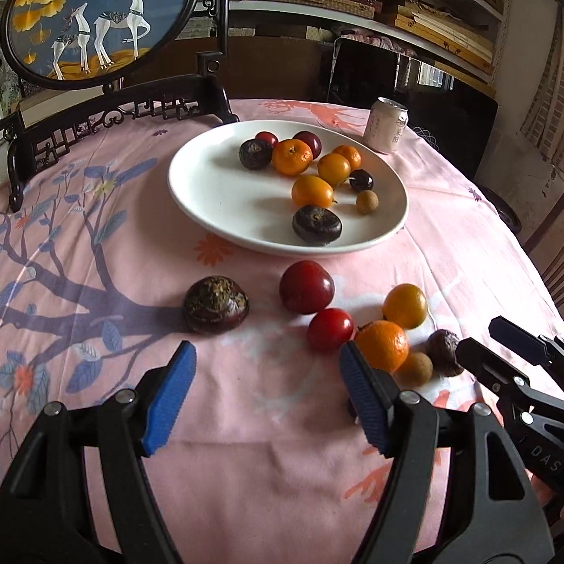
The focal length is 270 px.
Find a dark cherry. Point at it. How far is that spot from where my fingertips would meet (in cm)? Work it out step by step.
Where the fingertips would meet: pixel (266, 344), depth ≈ 13.1 cm
Dark cherry: pixel (306, 286), depth ≈ 17.4 cm
Ahead = object depth - fingertip depth = 17.4 - 13.1 = 4.3 cm
Right of the fingertips ≈ 2.6 cm
Down from the fingertips ≈ -2.7 cm
Distance = sqrt(ahead^2 + right^2 + down^2) = sqrt(4.3^2 + 2.6^2 + (-2.7)^2) = 5.7 cm
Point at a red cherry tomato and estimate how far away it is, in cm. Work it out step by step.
Position in the image: (330, 329)
Opposite edges: (310, 346), (348, 314)
Span in pixels = sqrt((348 - 310)^2 + (346 - 314)^2) = 50 px
True span ≈ 3.3 cm
Depth = focal length * true span / span in pixels = 270 * 3.3 / 50 = 17.8 cm
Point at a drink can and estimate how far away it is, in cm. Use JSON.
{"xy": [388, 118], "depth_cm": 33.8}
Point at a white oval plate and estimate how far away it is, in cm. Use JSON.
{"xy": [245, 206], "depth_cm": 25.5}
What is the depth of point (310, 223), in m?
0.21
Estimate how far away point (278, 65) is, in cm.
82.4
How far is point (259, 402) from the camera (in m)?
0.15
